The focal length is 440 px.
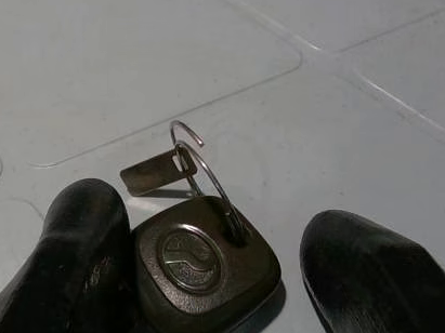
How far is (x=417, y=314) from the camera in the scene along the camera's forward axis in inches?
2.51

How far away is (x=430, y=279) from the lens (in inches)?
2.72

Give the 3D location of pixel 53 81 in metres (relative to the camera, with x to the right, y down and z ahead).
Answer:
(-0.059, -0.030, 0.152)

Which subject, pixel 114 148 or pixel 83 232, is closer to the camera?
pixel 83 232

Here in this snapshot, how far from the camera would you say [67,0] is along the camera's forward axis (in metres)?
0.185

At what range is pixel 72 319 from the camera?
6.2 cm

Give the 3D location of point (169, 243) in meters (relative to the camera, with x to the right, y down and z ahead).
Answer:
(-0.012, 0.017, 0.099)

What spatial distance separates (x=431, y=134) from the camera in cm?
14.2

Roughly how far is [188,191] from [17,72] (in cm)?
8.2

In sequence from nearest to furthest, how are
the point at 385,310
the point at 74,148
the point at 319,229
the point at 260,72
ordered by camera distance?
the point at 385,310
the point at 319,229
the point at 74,148
the point at 260,72

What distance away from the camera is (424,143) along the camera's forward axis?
0.458ft

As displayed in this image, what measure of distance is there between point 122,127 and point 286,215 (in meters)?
0.058

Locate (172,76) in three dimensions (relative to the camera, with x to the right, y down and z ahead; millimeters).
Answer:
(-18, -31, 155)

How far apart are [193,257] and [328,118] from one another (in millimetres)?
72

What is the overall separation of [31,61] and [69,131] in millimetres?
42

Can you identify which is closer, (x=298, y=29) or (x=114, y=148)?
(x=114, y=148)

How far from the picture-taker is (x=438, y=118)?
0.147 metres

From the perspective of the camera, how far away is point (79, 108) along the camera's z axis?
5.65 inches

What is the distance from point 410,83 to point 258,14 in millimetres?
64

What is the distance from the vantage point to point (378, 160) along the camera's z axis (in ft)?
0.439

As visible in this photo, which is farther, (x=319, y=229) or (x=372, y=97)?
(x=372, y=97)

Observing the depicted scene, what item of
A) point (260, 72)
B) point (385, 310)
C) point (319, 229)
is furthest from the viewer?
point (260, 72)
